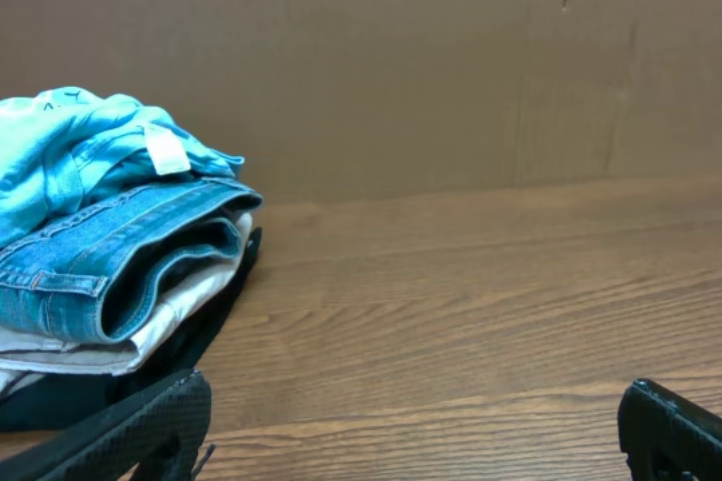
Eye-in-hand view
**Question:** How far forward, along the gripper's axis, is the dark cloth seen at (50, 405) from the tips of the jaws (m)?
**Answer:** 0.134 m

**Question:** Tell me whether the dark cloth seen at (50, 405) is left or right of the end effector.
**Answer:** Left

